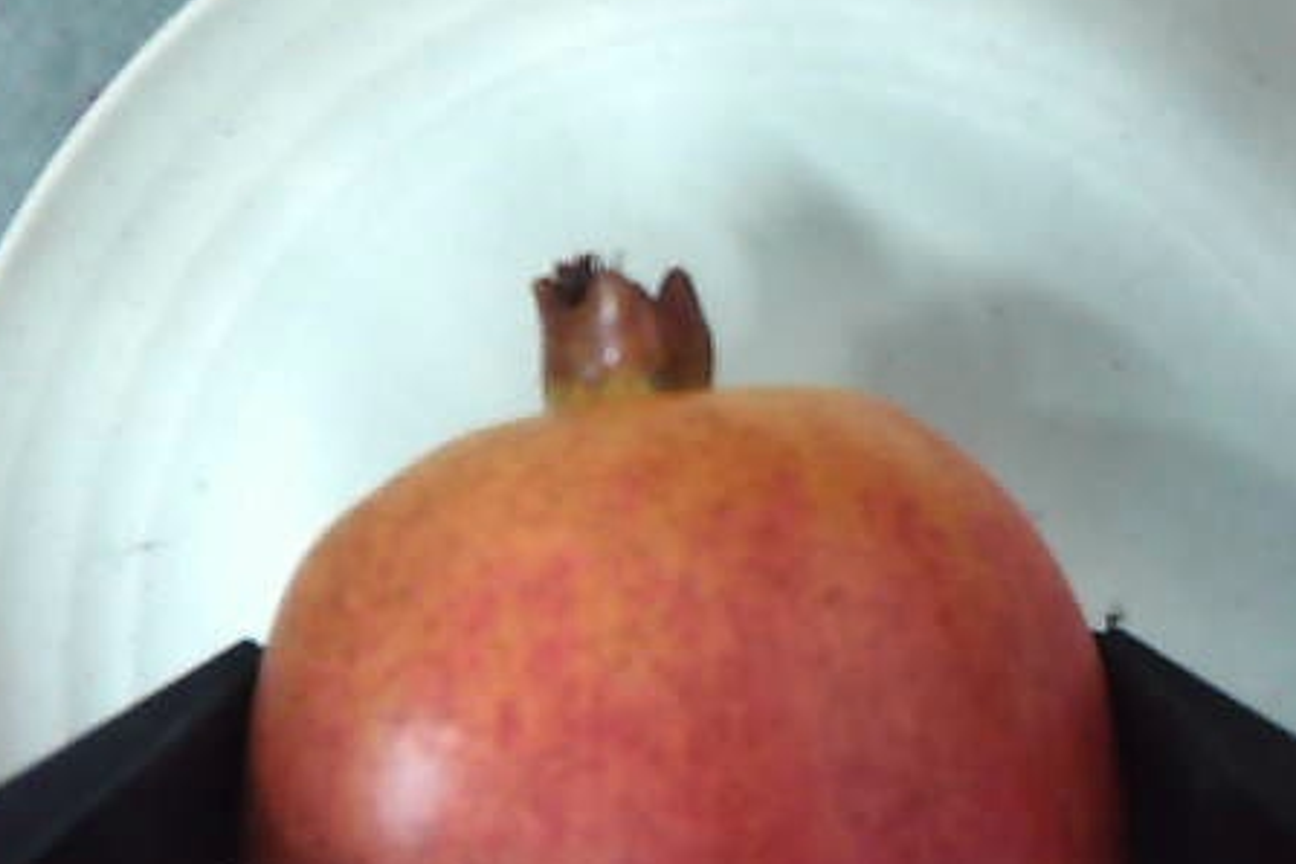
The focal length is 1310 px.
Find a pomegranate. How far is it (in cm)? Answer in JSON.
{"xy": [685, 740], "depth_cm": 8.3}
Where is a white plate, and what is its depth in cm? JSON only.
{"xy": [1033, 131], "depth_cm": 15.0}
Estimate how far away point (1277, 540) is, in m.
0.14
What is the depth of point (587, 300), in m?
0.11
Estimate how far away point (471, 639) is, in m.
0.09
